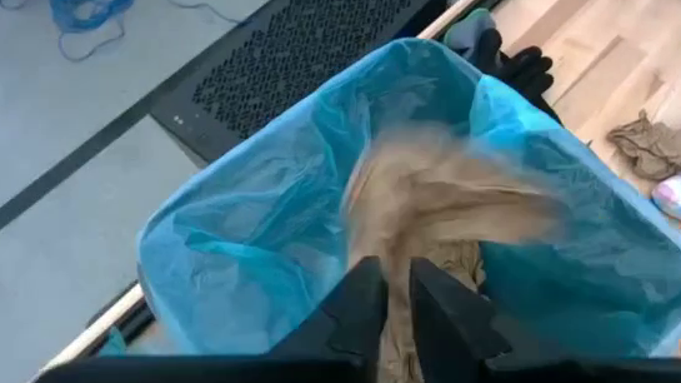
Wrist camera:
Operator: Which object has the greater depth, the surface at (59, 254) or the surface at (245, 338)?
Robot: the surface at (59, 254)
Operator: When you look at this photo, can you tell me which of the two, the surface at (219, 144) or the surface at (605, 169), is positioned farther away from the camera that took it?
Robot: the surface at (219, 144)
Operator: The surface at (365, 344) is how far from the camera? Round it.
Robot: 6 centimetres
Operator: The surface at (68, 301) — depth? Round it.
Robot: 120 centimetres
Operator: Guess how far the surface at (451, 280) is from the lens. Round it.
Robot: 9 centimetres
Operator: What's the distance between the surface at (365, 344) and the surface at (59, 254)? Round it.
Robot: 149 centimetres
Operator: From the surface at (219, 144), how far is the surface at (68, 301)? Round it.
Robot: 86 centimetres
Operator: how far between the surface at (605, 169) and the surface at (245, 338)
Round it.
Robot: 18 centimetres
